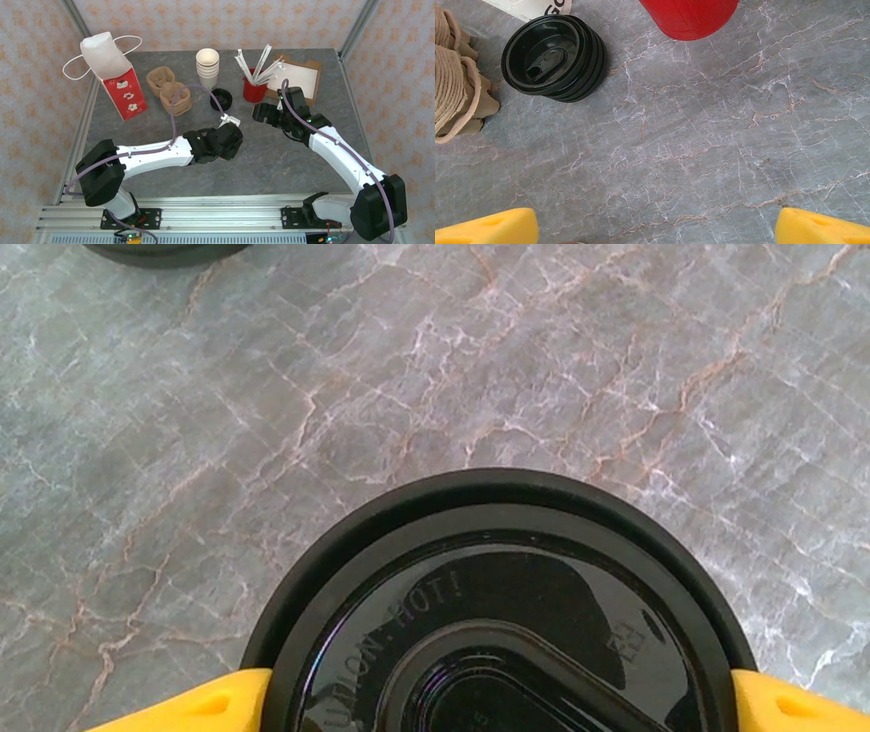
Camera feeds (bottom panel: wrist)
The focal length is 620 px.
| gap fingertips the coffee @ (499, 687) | 0.6 centimetres. |
